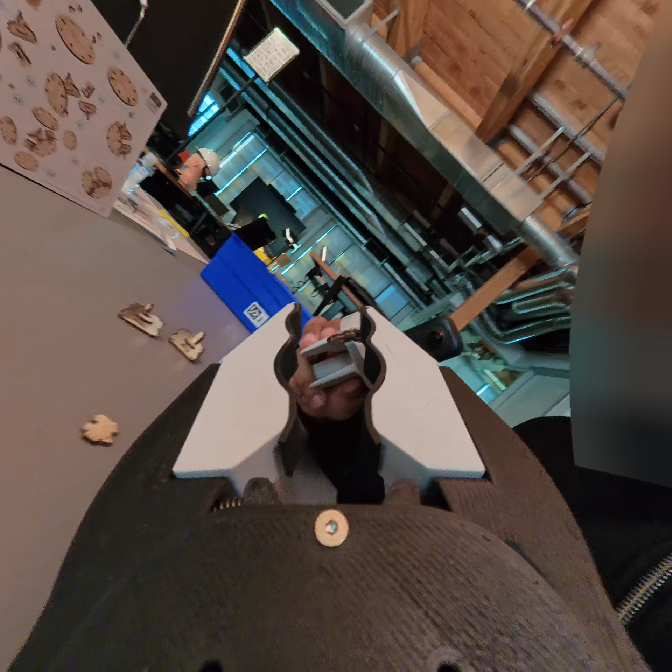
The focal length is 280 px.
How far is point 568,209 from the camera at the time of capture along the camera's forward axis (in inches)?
112.66

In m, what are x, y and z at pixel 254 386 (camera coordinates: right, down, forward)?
(-0.025, 0.015, 0.086)

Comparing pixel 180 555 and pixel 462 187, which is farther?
pixel 462 187

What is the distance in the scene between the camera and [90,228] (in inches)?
11.98

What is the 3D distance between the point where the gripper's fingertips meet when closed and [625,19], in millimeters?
3120

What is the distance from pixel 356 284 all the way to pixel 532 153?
251.9 centimetres

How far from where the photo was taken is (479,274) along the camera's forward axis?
161.05 inches

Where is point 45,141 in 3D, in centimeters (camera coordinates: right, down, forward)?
(-27.9, -18.7, 27.1)

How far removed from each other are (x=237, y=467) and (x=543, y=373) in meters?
4.385

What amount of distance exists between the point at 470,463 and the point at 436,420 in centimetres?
1.3

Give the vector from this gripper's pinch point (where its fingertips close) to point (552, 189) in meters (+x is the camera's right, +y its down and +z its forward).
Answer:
(1.985, -1.326, 2.433)

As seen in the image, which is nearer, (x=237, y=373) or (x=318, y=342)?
(x=237, y=373)

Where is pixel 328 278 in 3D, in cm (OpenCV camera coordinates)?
(-5.2, -38.3, 186.6)

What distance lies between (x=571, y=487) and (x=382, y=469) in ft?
0.852

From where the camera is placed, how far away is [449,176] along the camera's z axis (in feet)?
8.824

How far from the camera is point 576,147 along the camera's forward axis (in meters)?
2.494

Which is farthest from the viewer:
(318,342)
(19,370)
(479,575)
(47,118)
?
(47,118)

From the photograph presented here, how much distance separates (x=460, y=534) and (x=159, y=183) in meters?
2.894

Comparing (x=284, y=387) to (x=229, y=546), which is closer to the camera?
(x=229, y=546)

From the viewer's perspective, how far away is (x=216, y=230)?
277.7cm

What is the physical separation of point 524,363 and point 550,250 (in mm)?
1924

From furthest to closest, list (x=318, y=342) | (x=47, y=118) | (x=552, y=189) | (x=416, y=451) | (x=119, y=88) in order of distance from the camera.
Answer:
(x=552, y=189), (x=119, y=88), (x=47, y=118), (x=318, y=342), (x=416, y=451)

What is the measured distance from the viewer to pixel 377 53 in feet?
8.045

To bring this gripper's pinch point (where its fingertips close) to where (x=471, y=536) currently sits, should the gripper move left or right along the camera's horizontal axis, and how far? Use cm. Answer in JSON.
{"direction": "right", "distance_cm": 2.4}

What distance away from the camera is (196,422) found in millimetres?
74

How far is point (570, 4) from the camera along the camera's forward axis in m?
1.629

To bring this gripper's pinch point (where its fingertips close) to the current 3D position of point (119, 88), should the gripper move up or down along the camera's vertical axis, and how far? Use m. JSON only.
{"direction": "up", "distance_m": 0.257}
